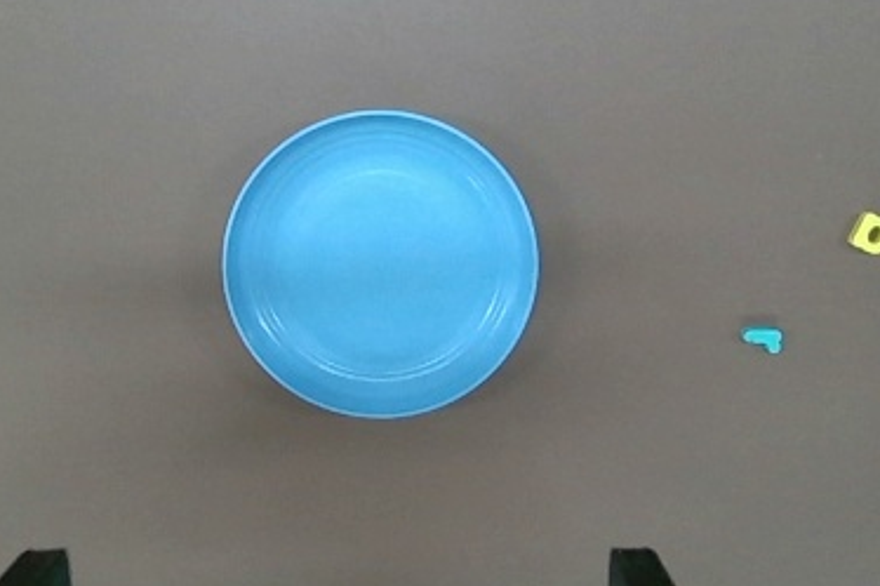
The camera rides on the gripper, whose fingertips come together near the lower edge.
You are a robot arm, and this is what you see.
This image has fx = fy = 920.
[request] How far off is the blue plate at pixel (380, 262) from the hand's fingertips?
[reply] 427 mm
